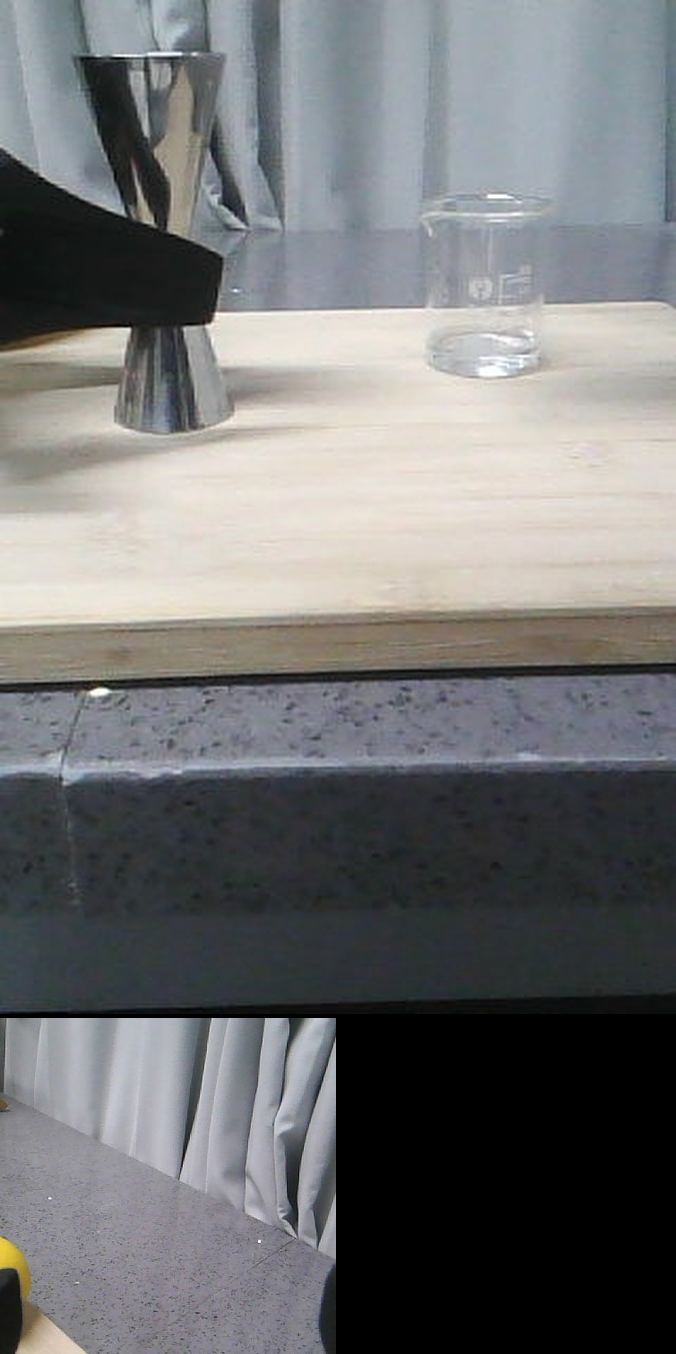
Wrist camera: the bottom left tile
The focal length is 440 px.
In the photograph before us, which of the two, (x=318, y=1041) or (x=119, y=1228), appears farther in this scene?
(x=119, y=1228)

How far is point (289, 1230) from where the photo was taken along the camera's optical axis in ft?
1.824

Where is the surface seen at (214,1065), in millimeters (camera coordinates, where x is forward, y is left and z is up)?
(566, -61, 156)

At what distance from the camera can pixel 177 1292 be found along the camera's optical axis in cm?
42.4

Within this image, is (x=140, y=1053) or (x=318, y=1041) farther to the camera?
(x=140, y=1053)

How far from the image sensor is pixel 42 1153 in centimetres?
68.4

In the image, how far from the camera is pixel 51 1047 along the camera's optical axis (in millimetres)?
782

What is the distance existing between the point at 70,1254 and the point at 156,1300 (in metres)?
0.108

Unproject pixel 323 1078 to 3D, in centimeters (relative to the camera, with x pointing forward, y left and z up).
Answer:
(47.6, -17.1, 11.8)

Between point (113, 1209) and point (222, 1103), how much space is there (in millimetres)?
195

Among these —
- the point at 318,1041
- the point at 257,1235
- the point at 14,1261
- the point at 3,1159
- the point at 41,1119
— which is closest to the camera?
the point at 14,1261

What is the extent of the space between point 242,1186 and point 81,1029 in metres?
0.378

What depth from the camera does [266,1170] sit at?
1.814 feet

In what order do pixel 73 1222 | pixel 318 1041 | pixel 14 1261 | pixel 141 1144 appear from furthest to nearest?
pixel 141 1144
pixel 73 1222
pixel 318 1041
pixel 14 1261

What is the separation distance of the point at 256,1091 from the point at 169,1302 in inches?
11.78

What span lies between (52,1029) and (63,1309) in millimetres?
549

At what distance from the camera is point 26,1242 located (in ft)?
1.521

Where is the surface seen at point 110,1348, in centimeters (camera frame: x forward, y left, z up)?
(34.9, 4.5, -12.7)

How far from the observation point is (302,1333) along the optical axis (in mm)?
397

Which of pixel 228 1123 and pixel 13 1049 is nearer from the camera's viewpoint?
pixel 228 1123

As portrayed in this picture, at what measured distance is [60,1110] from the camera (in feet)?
2.713

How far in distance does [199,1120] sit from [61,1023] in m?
0.319

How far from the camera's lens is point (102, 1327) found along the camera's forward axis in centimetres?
36.8
